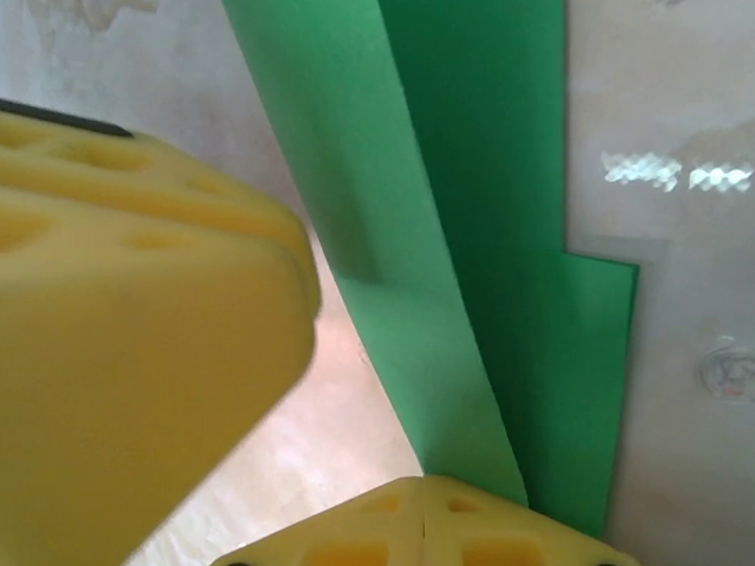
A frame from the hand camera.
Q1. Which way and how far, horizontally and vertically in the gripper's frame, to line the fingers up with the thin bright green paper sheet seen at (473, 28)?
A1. 6 mm right, then 73 mm up

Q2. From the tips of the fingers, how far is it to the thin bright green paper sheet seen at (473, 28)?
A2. 74 mm

